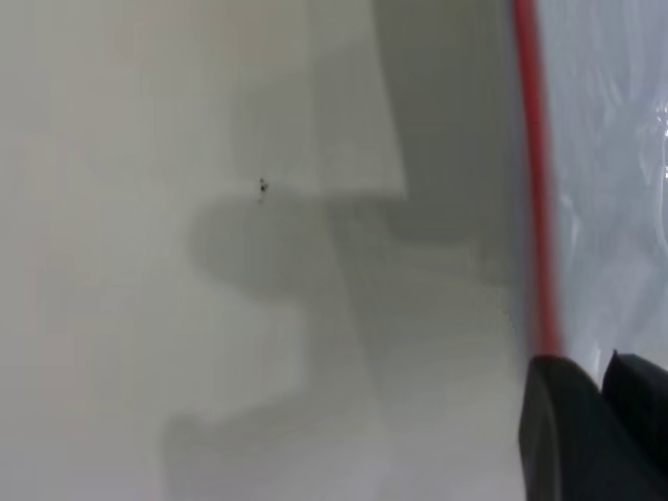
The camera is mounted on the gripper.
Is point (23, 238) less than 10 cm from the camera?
no
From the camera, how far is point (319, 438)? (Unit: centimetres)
20.2
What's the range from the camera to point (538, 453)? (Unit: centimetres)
11.1
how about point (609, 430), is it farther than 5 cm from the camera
yes
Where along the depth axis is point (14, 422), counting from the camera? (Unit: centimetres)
19.6
